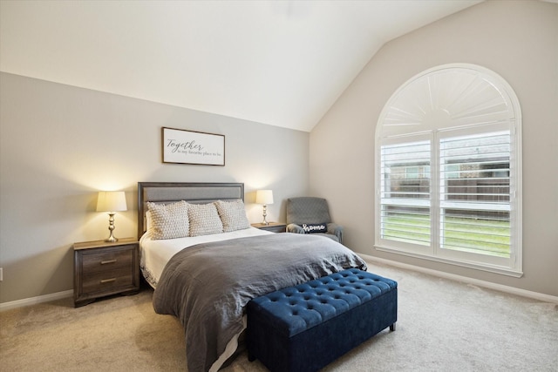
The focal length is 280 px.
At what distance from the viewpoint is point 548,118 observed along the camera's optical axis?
2971 mm

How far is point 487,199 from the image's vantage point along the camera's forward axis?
3359 millimetres

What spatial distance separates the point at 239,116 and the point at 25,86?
8.41ft

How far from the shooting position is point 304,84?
14.7ft

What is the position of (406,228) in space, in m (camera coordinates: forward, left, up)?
(4.15, -1.90, -0.63)

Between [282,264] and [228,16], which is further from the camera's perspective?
[228,16]

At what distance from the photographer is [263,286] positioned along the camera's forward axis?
204 centimetres

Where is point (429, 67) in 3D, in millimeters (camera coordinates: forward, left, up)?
(3869, -2084, 1643)

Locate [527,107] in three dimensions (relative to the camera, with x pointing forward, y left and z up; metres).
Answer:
(3.10, -2.76, 0.87)

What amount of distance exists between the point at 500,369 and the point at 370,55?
4.24 m

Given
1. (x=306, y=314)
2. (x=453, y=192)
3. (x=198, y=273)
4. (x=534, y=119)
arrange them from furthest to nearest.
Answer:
(x=453, y=192)
(x=534, y=119)
(x=198, y=273)
(x=306, y=314)

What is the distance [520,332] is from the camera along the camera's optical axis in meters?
2.36

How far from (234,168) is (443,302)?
10.7 feet

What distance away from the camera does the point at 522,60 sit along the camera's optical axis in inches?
123

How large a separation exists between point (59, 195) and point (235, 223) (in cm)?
200

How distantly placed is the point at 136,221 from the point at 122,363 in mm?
1918

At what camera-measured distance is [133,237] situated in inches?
138

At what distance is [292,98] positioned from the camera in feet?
15.2

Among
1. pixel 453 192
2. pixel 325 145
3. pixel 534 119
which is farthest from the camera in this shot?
pixel 325 145

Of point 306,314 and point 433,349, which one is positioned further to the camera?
point 433,349

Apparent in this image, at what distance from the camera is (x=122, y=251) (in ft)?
10.1

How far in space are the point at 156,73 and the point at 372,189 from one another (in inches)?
139

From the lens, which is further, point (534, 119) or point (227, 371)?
point (534, 119)
